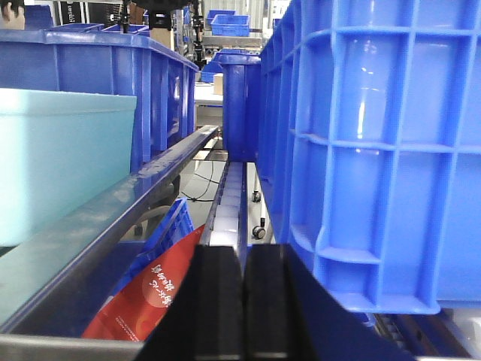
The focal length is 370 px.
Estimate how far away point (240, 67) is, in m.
0.584
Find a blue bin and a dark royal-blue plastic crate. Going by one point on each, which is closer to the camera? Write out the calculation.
Blue bin: pixel (370, 161), depth ≈ 18.9 cm
Dark royal-blue plastic crate: pixel (241, 68), depth ≈ 58.4 cm
Comparison: 18.9 < 58.4
Closer: blue bin
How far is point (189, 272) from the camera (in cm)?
9.4
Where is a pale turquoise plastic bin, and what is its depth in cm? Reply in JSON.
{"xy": [65, 142], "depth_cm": 29.3}
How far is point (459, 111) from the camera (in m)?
0.177
